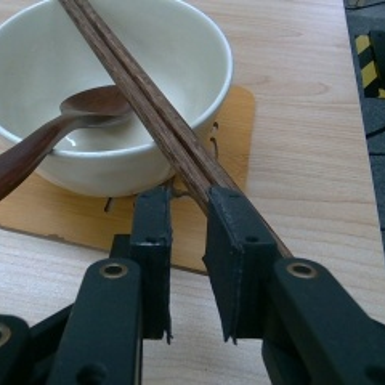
> The spot at (231, 364) to the bowl @ (98, 79), how far, in centimetres?
As the crow flies, the spot at (231, 364) to the bowl @ (98, 79) is 17.8 cm.
> Tell me the distance between the camera and the bowl @ (98, 79). Report lengths in centimetres.
From the look of it, the bowl @ (98, 79) is 21.7 cm from the camera.
> Depth estimate for the spot at (3, 119), please. Report lengths in centimetres.
The camera's distance to the spot at (3, 119) comes out to 15.4 cm.
> How far into the scene is the spot at (209, 89), counting from the camera, in centimetres?
The camera sees the spot at (209, 89) at a depth of 18.2 cm.
> How far from the camera would you say the spot at (231, 364) is, in centimetres?
The camera's distance to the spot at (231, 364) comes out to 15.8 cm.
